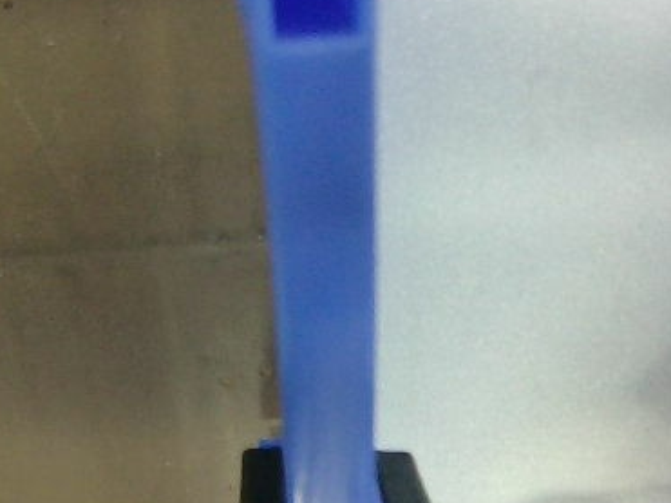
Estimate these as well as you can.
1. What's the camera's distance to the point at (x=503, y=160)? Give it in cm.
About 24.5 cm
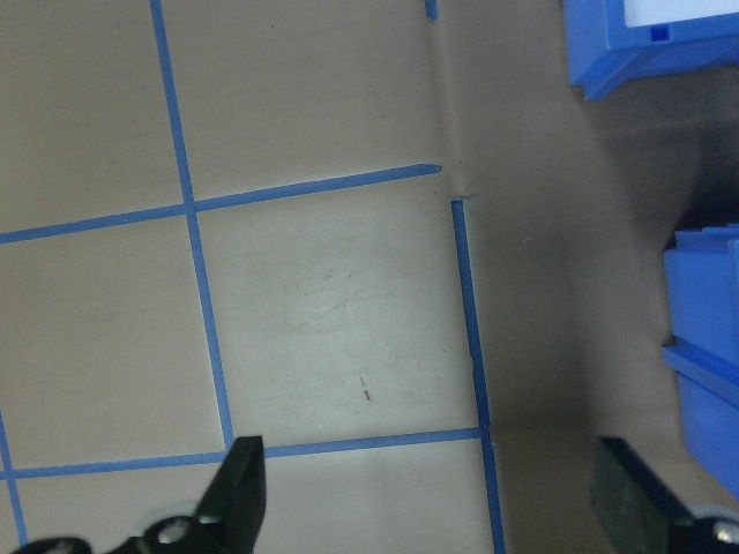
2. What's the camera's distance to the point at (x=695, y=221)? Give it in cm.
About 44.0 cm
